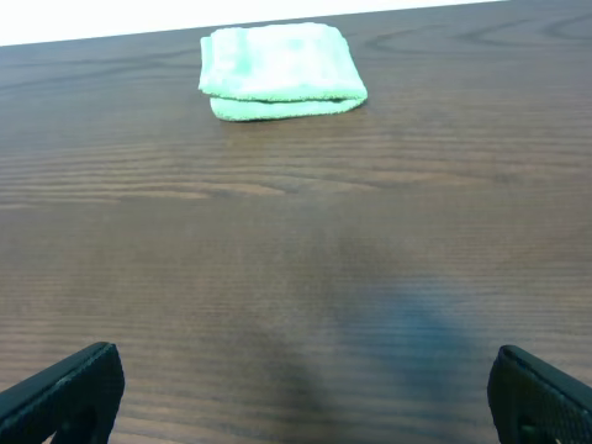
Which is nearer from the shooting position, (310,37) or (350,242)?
(350,242)

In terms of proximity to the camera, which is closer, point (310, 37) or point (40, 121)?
point (310, 37)

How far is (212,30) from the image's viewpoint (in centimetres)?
55.6

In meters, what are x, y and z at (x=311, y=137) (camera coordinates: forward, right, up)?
(0.362, 0.014, 0.076)

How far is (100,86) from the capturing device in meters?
0.47

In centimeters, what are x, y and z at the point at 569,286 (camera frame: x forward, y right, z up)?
(23.4, 16.3, -3.9)

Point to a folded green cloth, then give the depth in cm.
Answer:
(280, 72), 37.8 cm

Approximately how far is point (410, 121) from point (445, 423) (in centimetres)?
25.6

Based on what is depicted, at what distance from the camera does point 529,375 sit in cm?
7.8

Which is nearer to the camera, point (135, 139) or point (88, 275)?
point (88, 275)

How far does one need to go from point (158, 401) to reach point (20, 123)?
374mm

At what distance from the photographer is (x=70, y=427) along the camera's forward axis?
8.2 cm

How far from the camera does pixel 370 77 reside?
42.5 centimetres

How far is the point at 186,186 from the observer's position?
0.34 meters

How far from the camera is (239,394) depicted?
0.703 feet

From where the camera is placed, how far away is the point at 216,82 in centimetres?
36.3

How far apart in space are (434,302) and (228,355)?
0.409 ft

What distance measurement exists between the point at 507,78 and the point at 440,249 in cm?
23.8
